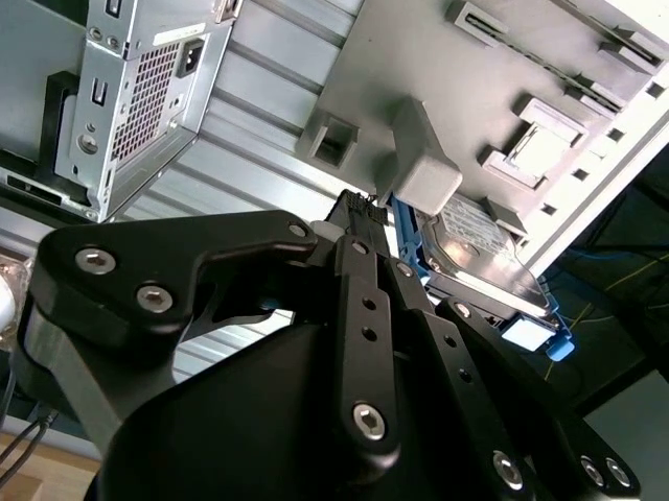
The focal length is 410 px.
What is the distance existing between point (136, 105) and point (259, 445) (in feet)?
0.771

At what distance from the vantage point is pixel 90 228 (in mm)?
78

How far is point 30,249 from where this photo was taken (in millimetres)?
436

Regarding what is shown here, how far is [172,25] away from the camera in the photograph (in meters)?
0.196

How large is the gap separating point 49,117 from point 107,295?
0.163 metres

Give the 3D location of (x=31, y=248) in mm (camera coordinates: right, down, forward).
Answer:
(-320, 0, 435)

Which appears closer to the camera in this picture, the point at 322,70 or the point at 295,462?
the point at 295,462

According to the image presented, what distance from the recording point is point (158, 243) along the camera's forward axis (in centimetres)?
8.3

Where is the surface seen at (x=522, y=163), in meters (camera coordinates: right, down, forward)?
(0.155, -0.070, 0.338)

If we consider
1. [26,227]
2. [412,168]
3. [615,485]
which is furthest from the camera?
[26,227]

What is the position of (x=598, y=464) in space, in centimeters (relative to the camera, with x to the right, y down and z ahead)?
(5.2, 4.2, 8.0)

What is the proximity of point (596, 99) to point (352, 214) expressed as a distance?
9.96 inches

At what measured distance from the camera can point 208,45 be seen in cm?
30.7

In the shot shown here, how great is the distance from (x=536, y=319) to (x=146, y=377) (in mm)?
243

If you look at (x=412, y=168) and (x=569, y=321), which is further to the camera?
(x=569, y=321)

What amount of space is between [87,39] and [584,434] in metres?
0.210

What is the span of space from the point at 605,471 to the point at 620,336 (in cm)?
173.4

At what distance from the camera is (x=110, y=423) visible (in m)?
0.062

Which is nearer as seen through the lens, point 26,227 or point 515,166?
point 515,166

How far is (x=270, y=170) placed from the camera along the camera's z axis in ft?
1.225

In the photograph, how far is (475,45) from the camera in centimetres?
30.5

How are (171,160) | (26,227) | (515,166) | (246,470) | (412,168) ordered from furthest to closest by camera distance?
(26,227) > (515,166) > (171,160) > (412,168) > (246,470)

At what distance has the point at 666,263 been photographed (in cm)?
130.8
